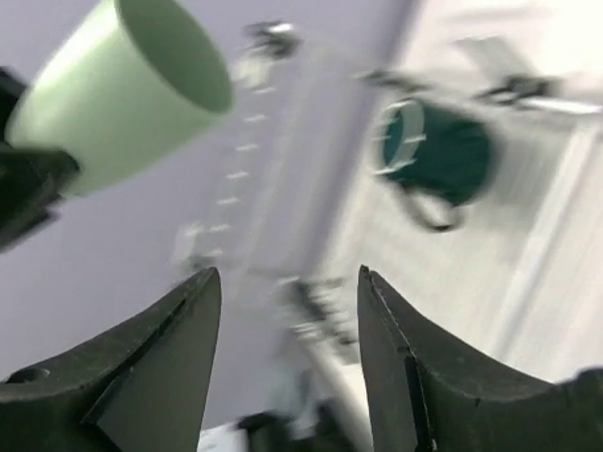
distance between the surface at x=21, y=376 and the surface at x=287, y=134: 738 mm
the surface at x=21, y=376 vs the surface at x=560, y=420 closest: the surface at x=560, y=420
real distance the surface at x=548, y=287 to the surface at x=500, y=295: 52 mm
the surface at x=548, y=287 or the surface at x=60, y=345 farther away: the surface at x=60, y=345
